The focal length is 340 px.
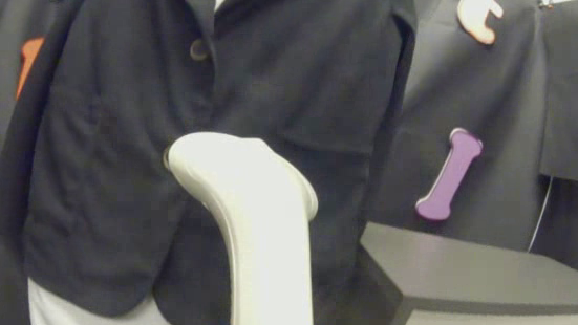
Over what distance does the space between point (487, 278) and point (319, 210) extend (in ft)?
0.817

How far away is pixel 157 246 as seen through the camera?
30.5cm

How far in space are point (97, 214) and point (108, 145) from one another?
0.081 metres

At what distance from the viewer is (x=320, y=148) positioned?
0.343 meters

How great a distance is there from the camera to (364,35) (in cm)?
37.0

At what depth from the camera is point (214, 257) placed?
32.6 cm

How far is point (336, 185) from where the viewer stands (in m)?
0.347

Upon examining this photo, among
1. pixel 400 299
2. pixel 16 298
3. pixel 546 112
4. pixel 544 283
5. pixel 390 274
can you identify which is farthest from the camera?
pixel 546 112

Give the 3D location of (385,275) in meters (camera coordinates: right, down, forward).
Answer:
(0.099, 0.129, 0.316)

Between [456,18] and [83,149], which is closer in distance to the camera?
[83,149]

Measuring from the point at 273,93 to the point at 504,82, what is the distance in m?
0.946

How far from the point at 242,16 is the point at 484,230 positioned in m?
1.009

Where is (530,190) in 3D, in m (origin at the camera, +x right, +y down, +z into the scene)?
(0.805, 0.078, 0.912)

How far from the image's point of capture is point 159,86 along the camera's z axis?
1.063ft

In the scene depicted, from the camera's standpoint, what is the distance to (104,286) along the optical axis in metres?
0.289

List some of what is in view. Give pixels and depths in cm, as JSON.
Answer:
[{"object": "steamer", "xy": [263, 307], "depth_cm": 10.5}, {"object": "black jacket", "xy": [143, 121], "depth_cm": 31.6}]

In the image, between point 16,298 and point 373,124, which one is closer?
point 373,124

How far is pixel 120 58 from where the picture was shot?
1.033 feet
